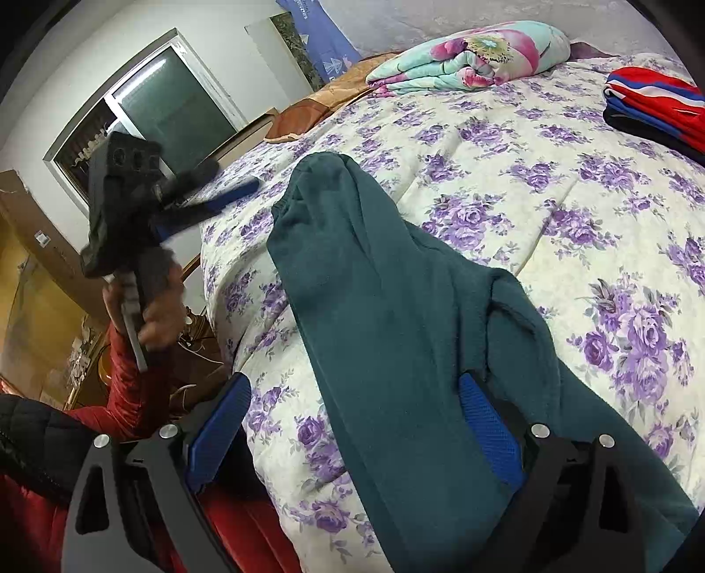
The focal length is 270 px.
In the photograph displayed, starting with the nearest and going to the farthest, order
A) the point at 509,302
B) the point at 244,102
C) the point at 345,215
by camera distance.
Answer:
the point at 509,302 < the point at 345,215 < the point at 244,102

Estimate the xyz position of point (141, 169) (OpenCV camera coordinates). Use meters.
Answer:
(-0.191, -0.116, 0.165)

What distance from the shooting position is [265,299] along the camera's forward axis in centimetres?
23.4

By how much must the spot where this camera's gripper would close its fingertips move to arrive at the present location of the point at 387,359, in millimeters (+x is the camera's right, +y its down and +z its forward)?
(15, -7, 5)

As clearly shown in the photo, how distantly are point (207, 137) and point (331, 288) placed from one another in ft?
5.670

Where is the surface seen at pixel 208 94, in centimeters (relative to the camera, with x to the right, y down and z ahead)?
(-88.7, -123.6, 110.4)

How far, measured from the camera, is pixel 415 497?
87mm

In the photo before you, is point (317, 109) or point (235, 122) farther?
point (235, 122)

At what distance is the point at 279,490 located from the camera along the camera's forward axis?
12.5 centimetres

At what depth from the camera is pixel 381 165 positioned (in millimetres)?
272

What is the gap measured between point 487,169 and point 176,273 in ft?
1.011

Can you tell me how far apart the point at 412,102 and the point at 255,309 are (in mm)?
468

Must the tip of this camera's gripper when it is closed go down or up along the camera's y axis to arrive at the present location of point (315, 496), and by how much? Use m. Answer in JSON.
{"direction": "down", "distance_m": 0.064}

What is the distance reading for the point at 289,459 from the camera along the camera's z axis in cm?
13.3

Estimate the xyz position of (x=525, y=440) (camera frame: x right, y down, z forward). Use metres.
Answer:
(0.053, 0.044, 0.064)

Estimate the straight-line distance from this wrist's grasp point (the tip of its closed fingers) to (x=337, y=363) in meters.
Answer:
0.020

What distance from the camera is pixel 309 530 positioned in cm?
10.0

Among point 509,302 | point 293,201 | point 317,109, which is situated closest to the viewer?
point 509,302

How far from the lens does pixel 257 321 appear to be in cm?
22.4

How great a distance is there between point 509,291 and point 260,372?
0.577 ft

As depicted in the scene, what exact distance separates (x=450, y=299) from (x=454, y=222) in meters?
0.088

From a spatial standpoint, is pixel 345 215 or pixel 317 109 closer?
pixel 345 215

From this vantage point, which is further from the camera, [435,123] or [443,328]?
[435,123]

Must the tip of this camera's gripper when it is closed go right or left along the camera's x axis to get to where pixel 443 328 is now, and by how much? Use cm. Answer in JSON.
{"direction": "right", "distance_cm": 4.1}

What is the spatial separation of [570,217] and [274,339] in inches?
9.36

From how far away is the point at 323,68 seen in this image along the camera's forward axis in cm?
112.2

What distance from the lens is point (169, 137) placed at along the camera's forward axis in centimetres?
115.1
